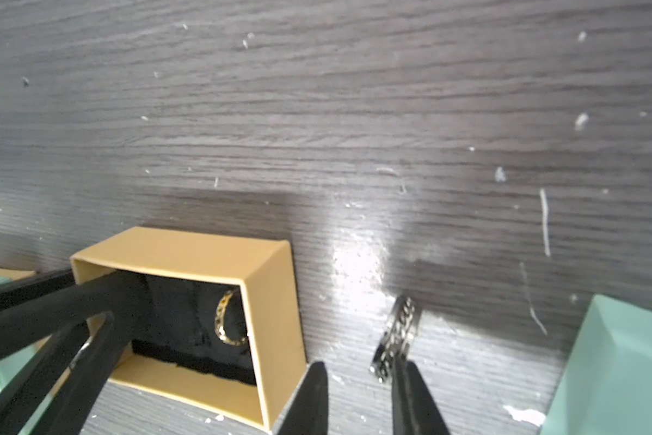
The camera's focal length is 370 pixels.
the black foam insert at (178, 339) left/right of gripper: left
gripper-frame in-plane end effector move to the tan box at (251, 264) (cm; positive means right and down): (-4, -1)
fingertip plane to the black foam insert at (178, 339) (cm): 3
the tan box at (251, 264) camera range (cm): 11
